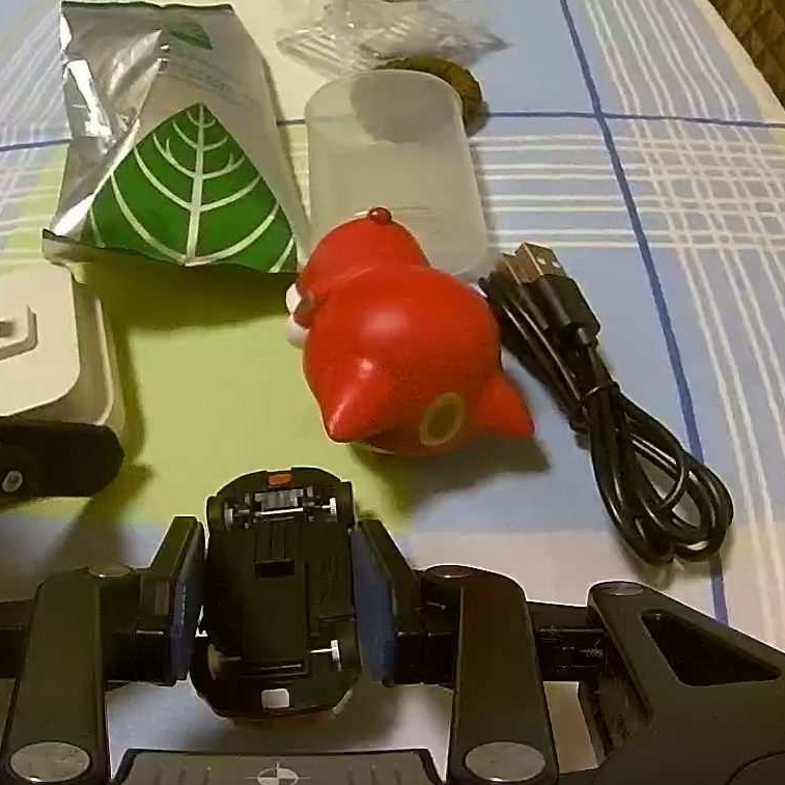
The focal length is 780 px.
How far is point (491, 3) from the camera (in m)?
0.343
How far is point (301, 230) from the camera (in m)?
0.246
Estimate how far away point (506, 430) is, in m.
0.173
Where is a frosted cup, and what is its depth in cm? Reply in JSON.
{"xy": [384, 133], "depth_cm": 27.3}
